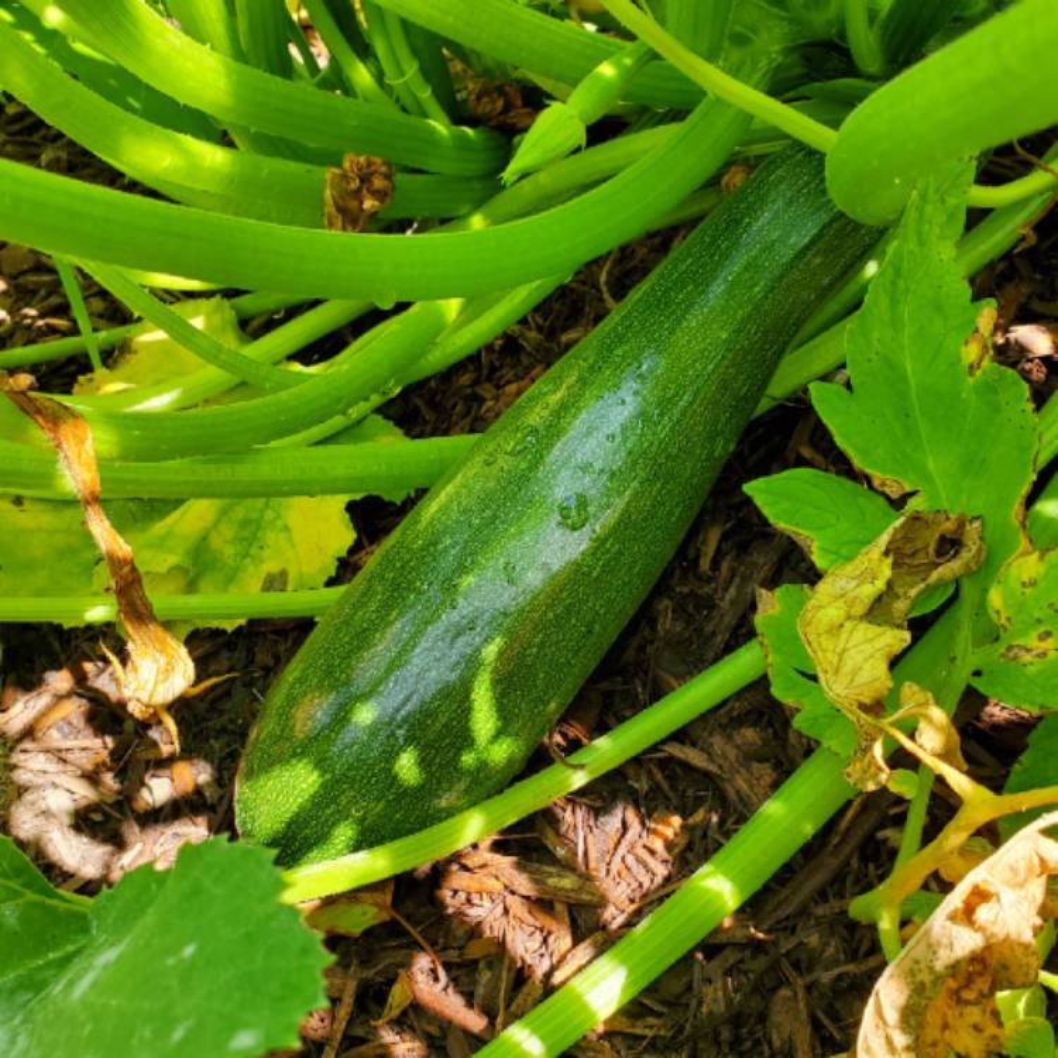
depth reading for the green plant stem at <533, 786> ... 0.741 m
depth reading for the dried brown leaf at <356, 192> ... 0.793 m
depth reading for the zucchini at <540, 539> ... 0.752 m
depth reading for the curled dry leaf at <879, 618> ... 0.656 m
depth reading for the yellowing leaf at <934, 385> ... 0.636 m
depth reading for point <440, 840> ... 0.726 m
